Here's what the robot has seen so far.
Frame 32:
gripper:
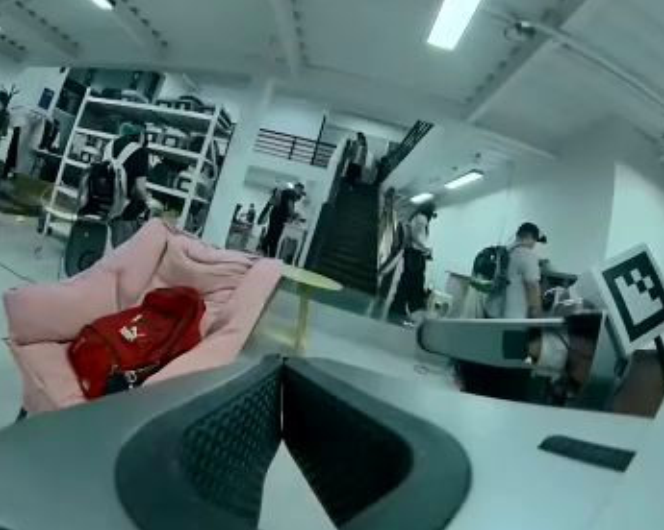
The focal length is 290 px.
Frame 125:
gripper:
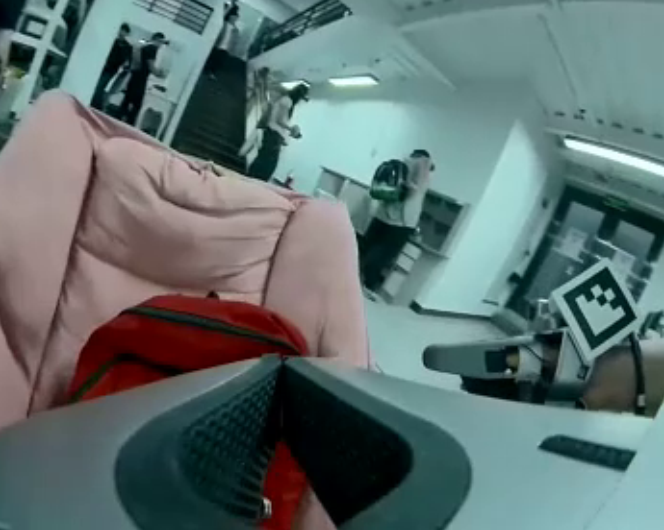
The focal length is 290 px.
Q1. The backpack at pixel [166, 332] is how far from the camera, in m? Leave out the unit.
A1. 0.33

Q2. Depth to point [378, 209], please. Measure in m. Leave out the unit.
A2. 3.02

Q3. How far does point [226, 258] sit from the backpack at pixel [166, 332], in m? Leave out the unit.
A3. 0.19

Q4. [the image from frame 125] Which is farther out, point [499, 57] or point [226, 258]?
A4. point [499, 57]

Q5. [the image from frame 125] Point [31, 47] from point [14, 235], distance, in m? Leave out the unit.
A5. 1.93

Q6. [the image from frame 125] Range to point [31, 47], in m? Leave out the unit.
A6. 0.86

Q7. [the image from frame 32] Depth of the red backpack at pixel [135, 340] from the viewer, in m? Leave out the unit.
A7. 0.74

